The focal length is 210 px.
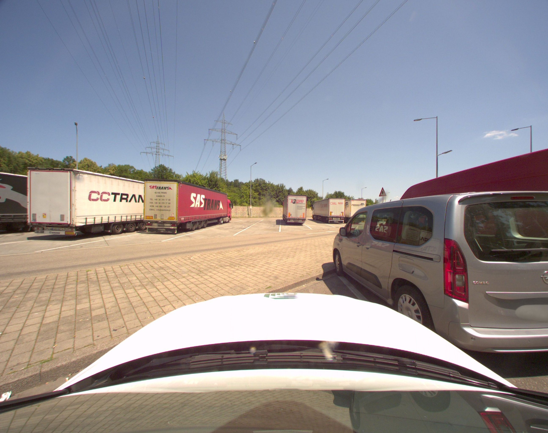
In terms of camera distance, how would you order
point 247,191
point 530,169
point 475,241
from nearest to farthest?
point 475,241, point 530,169, point 247,191

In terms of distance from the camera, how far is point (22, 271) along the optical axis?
18.1 feet

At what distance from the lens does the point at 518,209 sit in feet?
6.71

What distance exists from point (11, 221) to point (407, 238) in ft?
73.4

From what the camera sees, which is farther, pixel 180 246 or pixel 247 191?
pixel 247 191

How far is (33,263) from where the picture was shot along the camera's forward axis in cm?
654

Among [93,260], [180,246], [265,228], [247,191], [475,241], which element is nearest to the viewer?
[475,241]

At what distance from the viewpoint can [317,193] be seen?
73.4m

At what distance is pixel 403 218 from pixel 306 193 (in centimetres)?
6997

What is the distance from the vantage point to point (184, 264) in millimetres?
5850

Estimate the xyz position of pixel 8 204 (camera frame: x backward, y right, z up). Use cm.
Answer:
(-1349, -1775, 69)

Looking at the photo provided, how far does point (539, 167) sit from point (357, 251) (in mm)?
2990

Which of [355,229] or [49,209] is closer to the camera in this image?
[355,229]

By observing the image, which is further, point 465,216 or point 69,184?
point 69,184

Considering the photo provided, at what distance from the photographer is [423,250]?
231cm

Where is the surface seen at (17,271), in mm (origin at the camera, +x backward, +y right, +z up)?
(-5512, -6995, -1488)

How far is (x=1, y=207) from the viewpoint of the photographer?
43.0 ft

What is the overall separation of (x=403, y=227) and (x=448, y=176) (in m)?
3.54

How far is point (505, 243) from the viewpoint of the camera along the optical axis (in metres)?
2.06

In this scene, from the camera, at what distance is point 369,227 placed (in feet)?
11.9

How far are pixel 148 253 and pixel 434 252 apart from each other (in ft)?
29.5

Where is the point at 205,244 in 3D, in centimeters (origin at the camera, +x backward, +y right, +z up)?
(-1071, -377, -151)

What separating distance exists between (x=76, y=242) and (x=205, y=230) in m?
8.57
